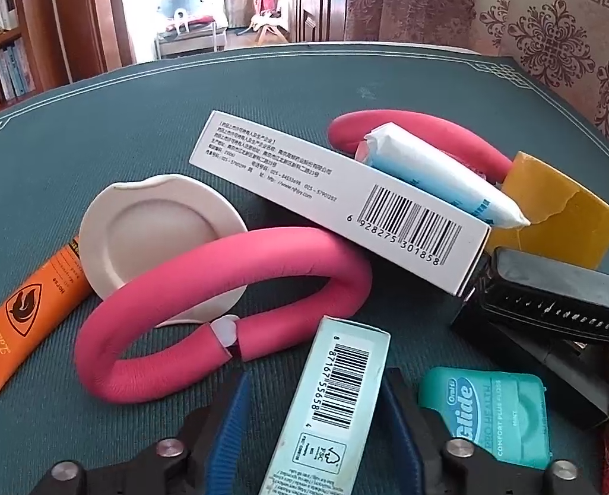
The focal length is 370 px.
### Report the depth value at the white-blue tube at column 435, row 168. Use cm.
roughly 11.0 cm

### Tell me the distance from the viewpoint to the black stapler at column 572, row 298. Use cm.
roughly 9.9 cm

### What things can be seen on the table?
There are pink foam-like loops, a white box, a pale teal box, a floss case, an orange tube, a white and blue tube, a round cream-coloured dish or lid, a yellow object and some black items.

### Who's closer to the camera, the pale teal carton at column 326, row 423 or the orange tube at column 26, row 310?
the pale teal carton

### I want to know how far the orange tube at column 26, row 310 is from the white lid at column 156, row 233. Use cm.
roughly 7.5 cm

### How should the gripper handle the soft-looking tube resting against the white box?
Grip it gently around the middle so that its contents aren't squeezed out.

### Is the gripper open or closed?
It is open.

